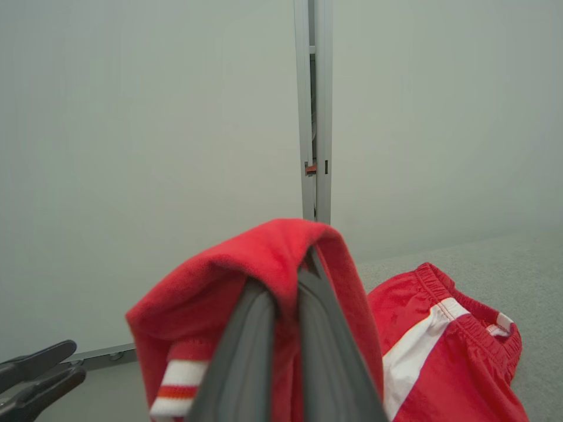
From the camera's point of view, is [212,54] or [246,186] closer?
[212,54]

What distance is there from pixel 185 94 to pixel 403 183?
0.593m

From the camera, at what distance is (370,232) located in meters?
0.813

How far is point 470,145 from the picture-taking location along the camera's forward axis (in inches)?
31.53

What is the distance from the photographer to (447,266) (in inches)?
18.34

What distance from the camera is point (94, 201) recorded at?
0.607 meters

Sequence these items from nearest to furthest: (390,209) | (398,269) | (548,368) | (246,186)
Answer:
(548,368), (398,269), (246,186), (390,209)

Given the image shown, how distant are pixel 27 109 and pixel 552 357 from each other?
87.1cm

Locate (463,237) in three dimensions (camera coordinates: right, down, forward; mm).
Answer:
(569, 82, 899)

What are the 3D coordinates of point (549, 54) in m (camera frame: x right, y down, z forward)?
(0.751, -0.439, 0.771)

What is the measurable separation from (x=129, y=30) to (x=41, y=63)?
6.76 inches

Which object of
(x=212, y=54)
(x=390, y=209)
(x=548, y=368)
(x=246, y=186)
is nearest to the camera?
(x=548, y=368)

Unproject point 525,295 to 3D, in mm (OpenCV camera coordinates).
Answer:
(331, 115, 383)

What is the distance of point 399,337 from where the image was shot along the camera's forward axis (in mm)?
254

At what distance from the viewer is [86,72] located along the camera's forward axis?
52.8cm

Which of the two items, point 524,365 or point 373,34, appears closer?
point 524,365

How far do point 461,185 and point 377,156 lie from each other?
30.1cm

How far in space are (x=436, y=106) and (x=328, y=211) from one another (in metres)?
0.390

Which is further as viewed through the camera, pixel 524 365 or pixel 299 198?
pixel 299 198

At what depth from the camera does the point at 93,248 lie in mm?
637

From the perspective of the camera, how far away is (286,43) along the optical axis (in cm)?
61.2

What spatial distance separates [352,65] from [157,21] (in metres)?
0.422

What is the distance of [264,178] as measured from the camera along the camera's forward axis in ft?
2.267
